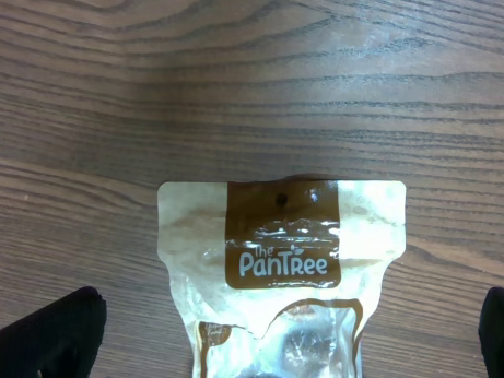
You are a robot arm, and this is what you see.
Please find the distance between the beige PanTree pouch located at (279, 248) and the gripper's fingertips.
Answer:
About 11.8 cm
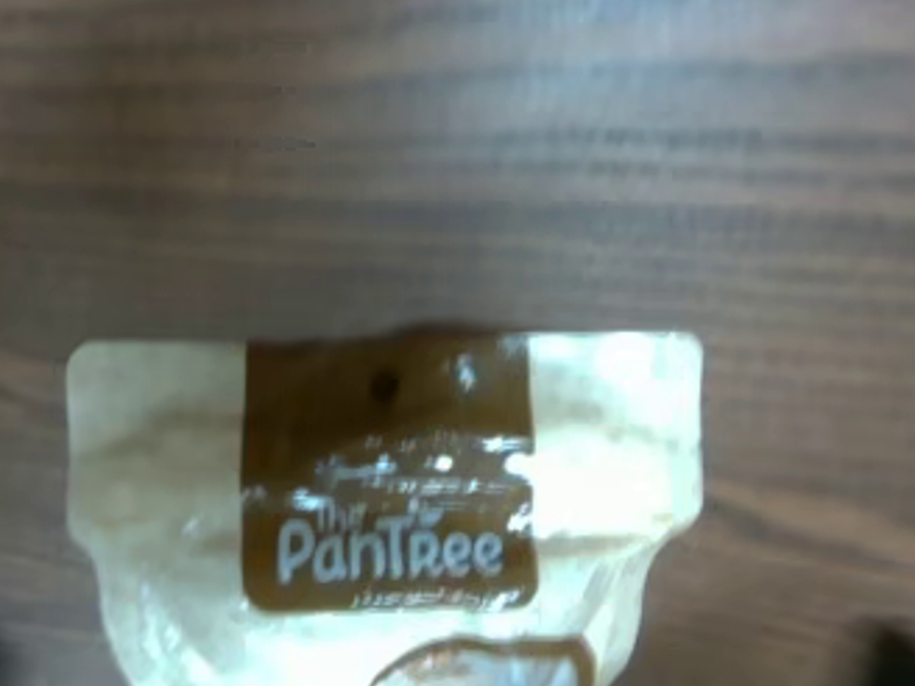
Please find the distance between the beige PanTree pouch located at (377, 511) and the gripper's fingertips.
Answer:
About 11.7 cm
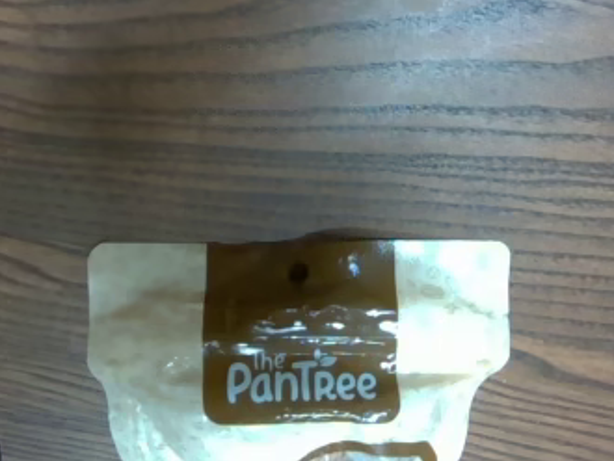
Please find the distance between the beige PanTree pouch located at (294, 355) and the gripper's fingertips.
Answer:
About 12.0 cm
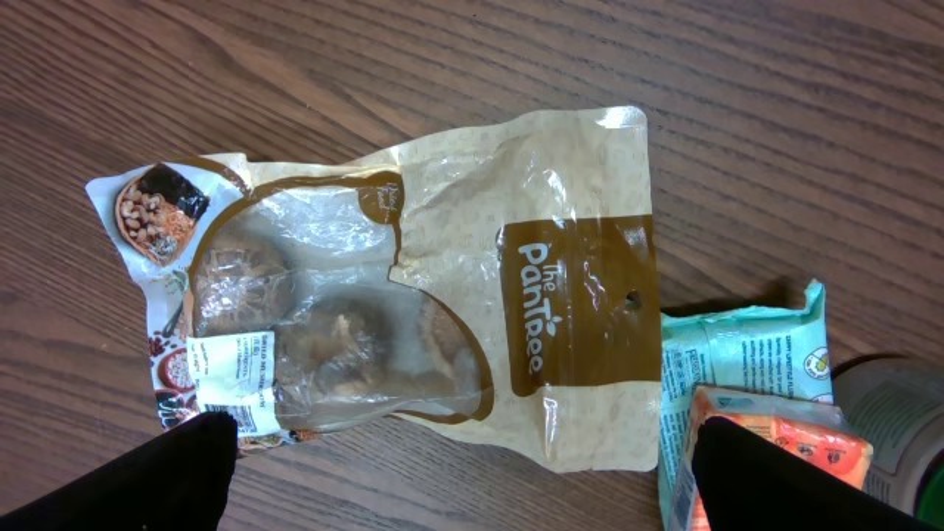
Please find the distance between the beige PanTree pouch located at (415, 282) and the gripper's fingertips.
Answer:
About 11.0 cm
